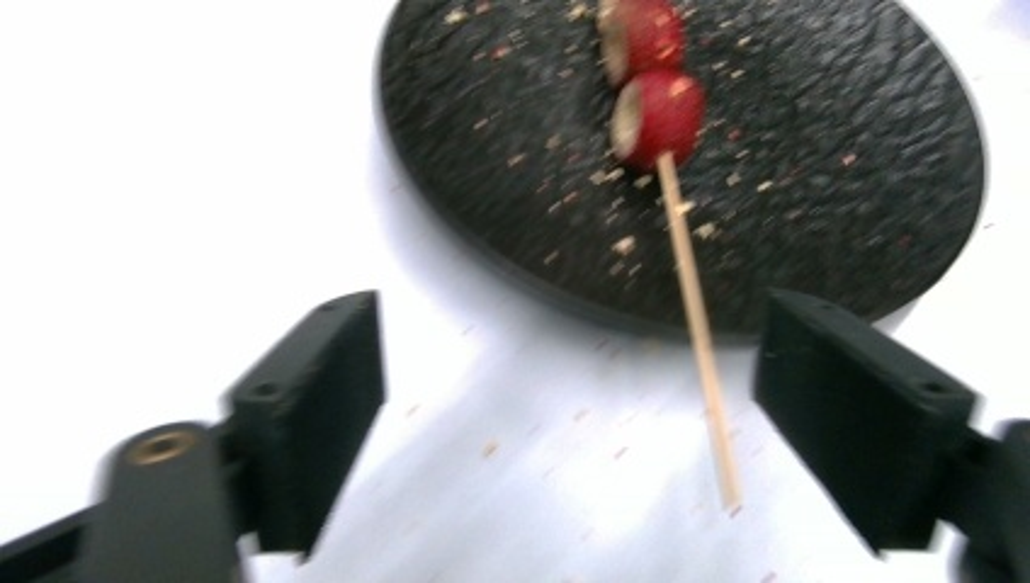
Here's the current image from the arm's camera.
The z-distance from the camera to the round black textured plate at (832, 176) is 7 in.
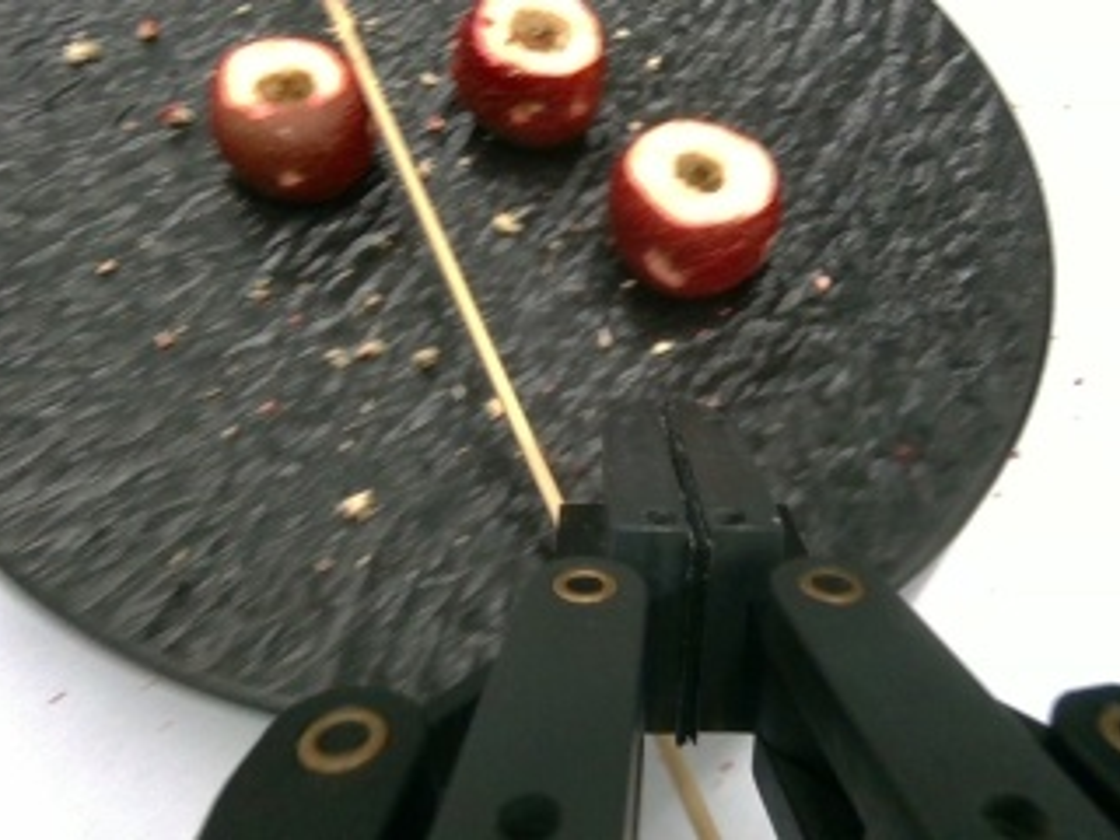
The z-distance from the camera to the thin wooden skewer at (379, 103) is 6 in.
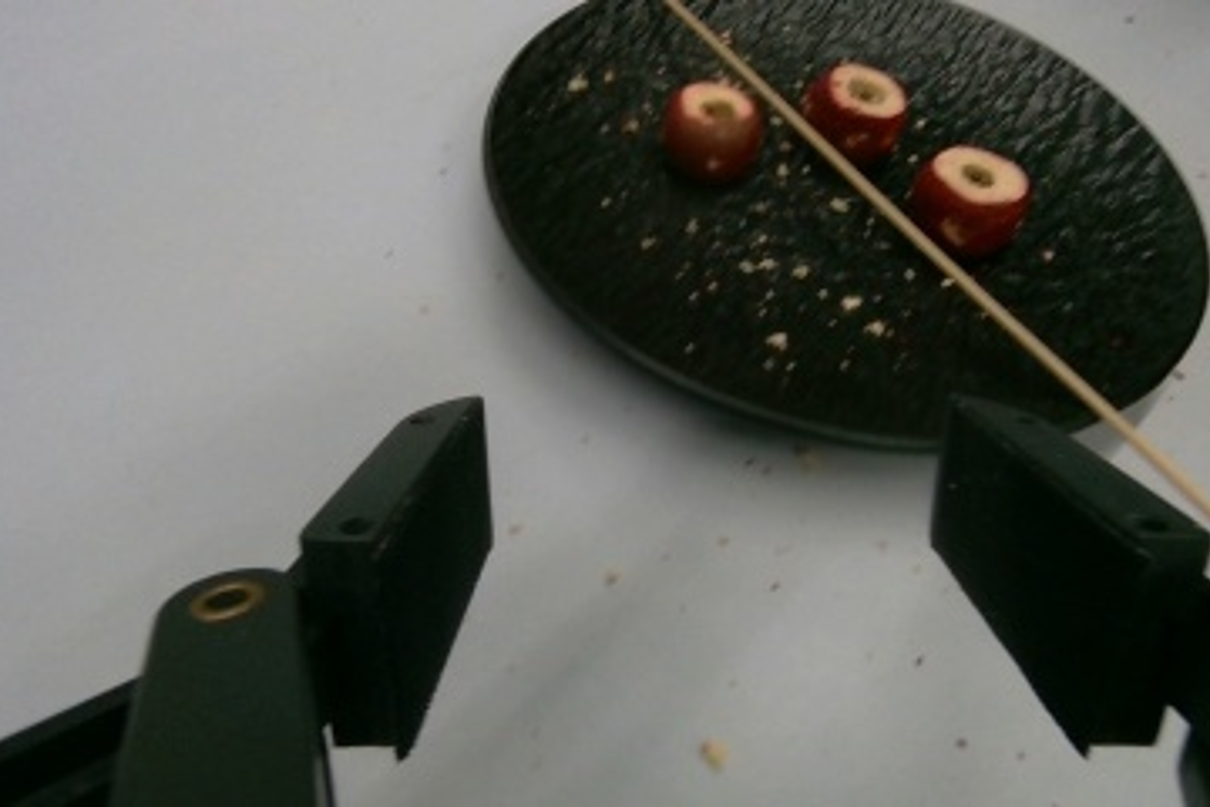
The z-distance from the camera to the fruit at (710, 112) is 9 in.
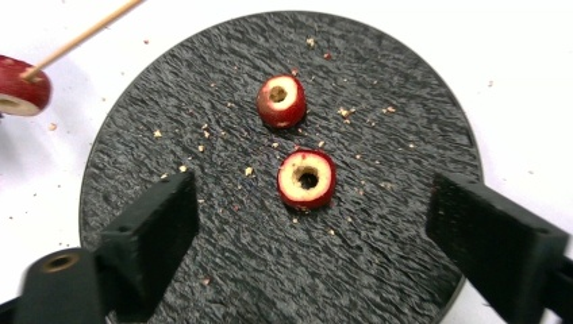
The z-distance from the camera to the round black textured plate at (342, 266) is 6 in.
